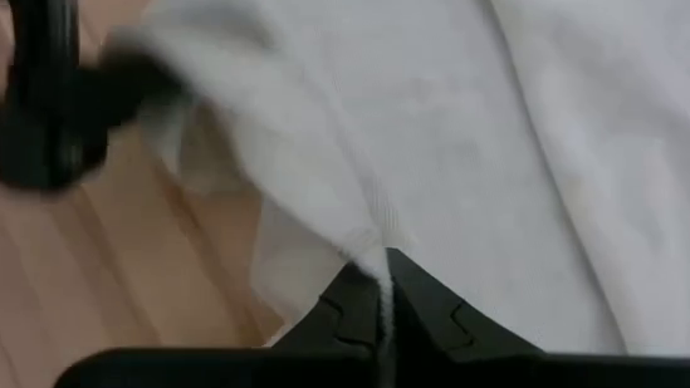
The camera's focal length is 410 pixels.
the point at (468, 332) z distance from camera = 0.063 m
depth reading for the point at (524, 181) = 0.244 m
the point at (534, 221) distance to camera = 0.238 m
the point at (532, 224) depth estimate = 0.238 m
